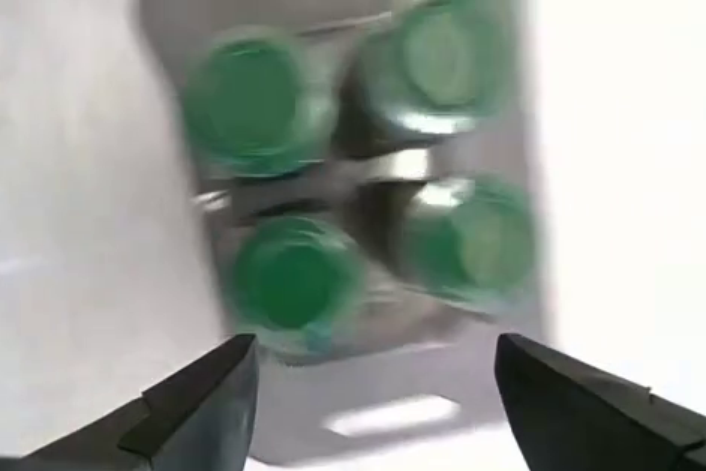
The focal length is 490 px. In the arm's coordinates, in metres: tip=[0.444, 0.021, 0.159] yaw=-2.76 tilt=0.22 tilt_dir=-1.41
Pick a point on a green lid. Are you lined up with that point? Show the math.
Green lid: pixel (469, 230)
Where the gripper would land: (359, 309)
Offset right in the picture ≈ 0.037 m
Offset up in the picture ≈ 0.024 m
Picture right, in the arm's axes = (cos(yaw), sin(yaw)) = (cos(-2.76), sin(-2.76)) = (-0.928, -0.372)
Picture up, in the arm's axes = (-sin(yaw), cos(yaw)) = (0.372, -0.928)
Move = offset right * picture right + offset up * picture up = 0.037 * (-0.928, -0.372) + 0.024 * (0.372, -0.928) = (-0.025, -0.036) m
Goal = tip + move = (0.444, 0.021) + (-0.025, -0.036) = (0.419, -0.015) m
Length of the move = sqrt((-0.025)^2 + (-0.036)^2) = 0.044 m
Lined up (within 0.02 m)? 0.044 >= 0.02, so no
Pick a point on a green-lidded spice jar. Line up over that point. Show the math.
Green-lidded spice jar: pixel (260, 105)
Where the gripper would land: (359, 309)
Offset right in the picture ≈ -0.029 m
Offset up in the picture ≈ 0.061 m
Picture right, in the arm's axes = (cos(yaw), sin(yaw)) = (cos(-2.76), sin(-2.76)) = (-0.928, -0.372)
Picture up, in the arm's axes = (-sin(yaw), cos(yaw)) = (0.372, -0.928)
Move = offset right * picture right + offset up * picture up = -0.029 * (-0.928, -0.372) + 0.061 * (0.372, -0.928) = (0.050, -0.046) m
Goal = tip + move = (0.444, 0.021) + (0.050, -0.046) = (0.494, -0.025) m
Length of the move = sqrt(0.050^2 + (-0.046)^2) = 0.068 m
Lined up before the move (within 0.02 m)? 0.068 >= 0.02, so no
